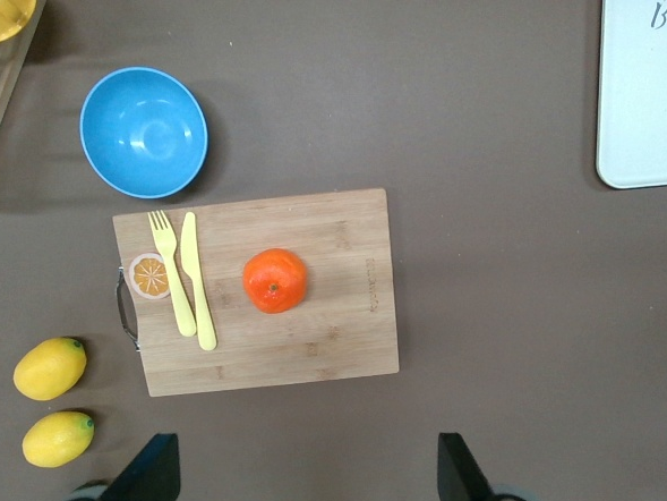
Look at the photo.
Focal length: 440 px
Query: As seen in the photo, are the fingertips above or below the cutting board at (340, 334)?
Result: Below.
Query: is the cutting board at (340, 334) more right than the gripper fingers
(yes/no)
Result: Yes.
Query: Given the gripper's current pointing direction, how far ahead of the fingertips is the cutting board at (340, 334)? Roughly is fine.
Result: Around 0.39 m.
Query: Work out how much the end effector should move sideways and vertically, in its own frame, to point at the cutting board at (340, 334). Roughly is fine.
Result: 0.01 m right and 0.05 m down.
